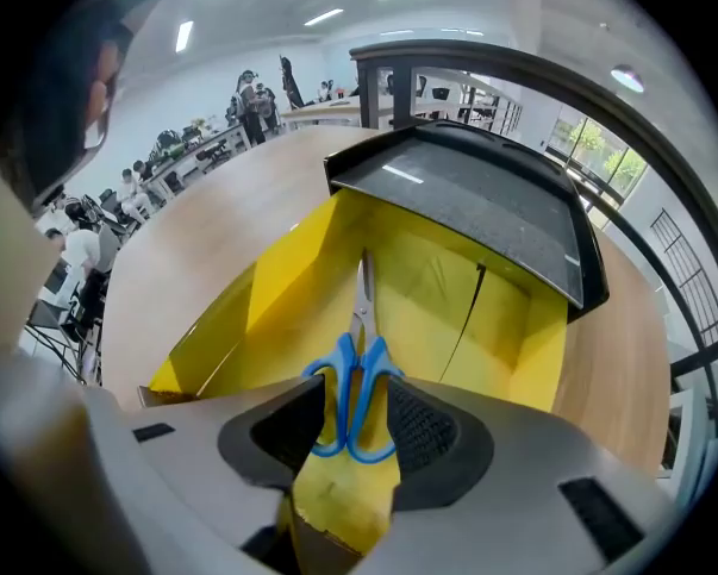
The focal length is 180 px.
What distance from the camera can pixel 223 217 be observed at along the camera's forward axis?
0.805 feet

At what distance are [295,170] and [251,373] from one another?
1.135ft

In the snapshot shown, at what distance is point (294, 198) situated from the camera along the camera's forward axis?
24.6 centimetres

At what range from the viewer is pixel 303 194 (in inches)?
9.82

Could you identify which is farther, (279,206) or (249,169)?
(249,169)

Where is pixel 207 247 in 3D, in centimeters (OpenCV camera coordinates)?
(-21.6, -5.9, 21.0)

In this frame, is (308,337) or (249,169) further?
(249,169)

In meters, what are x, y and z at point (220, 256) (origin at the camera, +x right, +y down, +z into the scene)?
(-0.176, -0.040, 0.196)

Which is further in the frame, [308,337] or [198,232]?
[198,232]

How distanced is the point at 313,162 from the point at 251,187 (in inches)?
5.17

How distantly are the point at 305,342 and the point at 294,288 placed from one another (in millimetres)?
52

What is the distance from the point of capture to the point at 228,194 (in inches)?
11.45

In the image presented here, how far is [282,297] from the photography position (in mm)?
159

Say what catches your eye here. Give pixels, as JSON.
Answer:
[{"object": "black lid", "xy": [476, 216]}]

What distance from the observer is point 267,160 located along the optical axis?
36.8cm

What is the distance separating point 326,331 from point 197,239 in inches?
10.62

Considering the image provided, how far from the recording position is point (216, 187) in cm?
32.8

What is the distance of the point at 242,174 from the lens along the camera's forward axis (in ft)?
1.118
